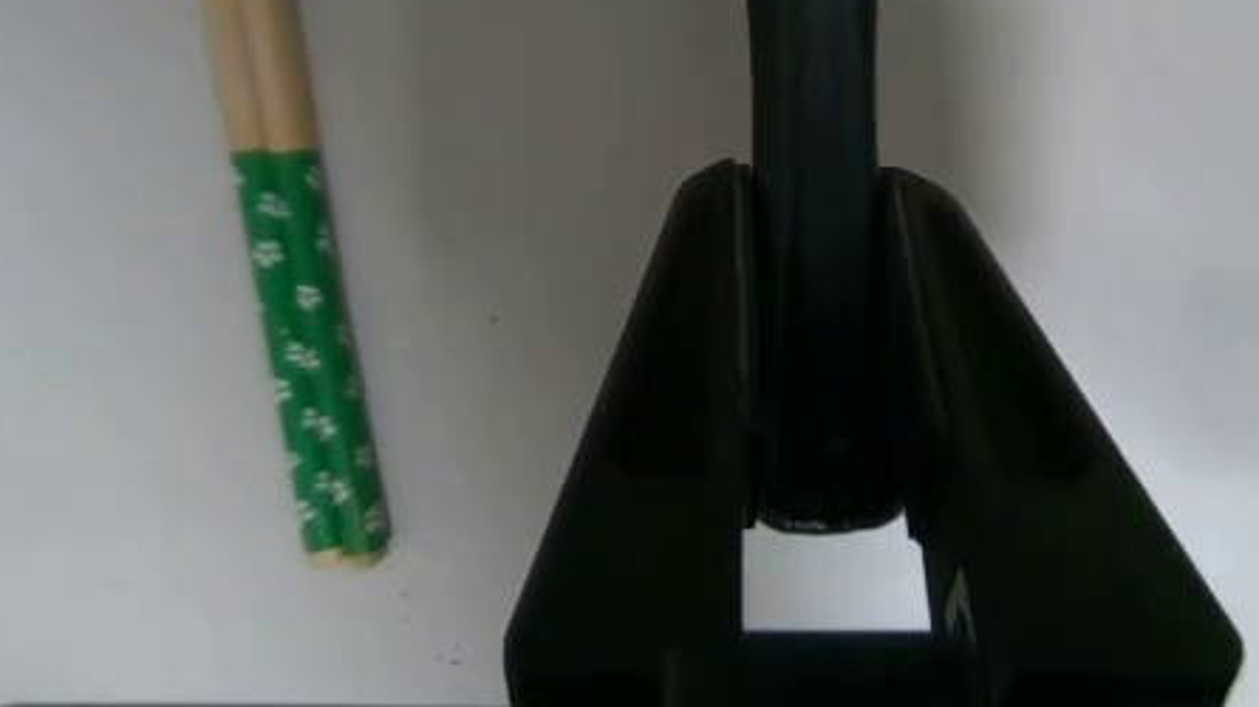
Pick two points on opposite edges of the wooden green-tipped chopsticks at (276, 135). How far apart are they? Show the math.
Physical span ~ 1.6 cm
Endpoints: (226, 145), (315, 129)
Span in pixels = sqrt((315 - 226)**2 + (145 - 129)**2) = 90 px
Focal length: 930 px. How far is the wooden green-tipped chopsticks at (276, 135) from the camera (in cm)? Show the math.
Distance from the camera = focal length * physical span / span in pixels = 930 * 1.6 / 90 = 16.5 cm
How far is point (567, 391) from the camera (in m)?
0.177
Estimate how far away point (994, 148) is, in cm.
17.0
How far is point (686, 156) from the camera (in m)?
0.172
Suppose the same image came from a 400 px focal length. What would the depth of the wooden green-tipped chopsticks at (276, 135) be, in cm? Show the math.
Distance from the camera = focal length * physical span / span in pixels = 400 * 1.6 / 90 = 7.1 cm
